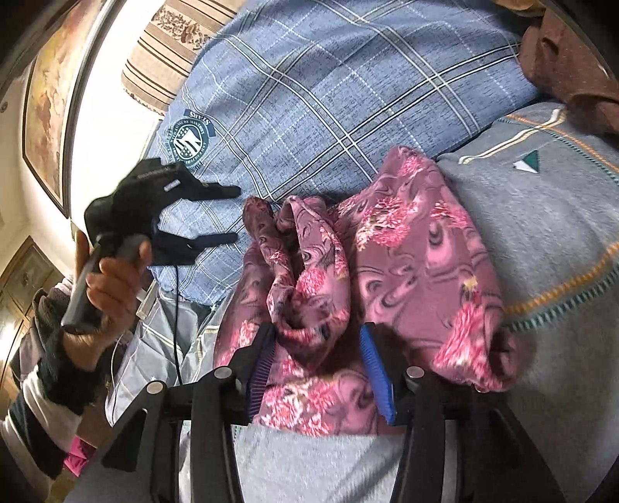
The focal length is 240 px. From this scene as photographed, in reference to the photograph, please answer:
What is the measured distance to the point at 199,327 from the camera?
1.892 ft

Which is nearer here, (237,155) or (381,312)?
(381,312)

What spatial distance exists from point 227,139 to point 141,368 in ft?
1.991

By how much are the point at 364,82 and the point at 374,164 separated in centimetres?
11.9

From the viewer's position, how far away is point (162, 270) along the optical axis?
63.0 cm

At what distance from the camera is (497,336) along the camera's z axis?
0.078 metres

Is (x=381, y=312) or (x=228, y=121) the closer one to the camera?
(x=381, y=312)

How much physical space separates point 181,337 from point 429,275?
64.2cm

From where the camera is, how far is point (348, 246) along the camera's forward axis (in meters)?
0.180

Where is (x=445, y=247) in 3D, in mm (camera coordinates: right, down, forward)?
(69, -9, 110)

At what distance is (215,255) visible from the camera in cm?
50.3

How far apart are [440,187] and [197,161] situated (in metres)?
0.455

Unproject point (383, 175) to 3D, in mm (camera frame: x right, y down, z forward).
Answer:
(67, -86, 211)

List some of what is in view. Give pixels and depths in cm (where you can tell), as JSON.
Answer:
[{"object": "striped cushion", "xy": [166, 50]}, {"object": "garment", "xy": [418, 252], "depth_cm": 13.0}, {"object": "grey bedcover", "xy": [542, 232]}]

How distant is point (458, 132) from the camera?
222mm

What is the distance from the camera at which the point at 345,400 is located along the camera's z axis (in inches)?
4.73

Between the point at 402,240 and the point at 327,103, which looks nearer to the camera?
the point at 402,240

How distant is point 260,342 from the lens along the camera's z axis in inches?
3.98
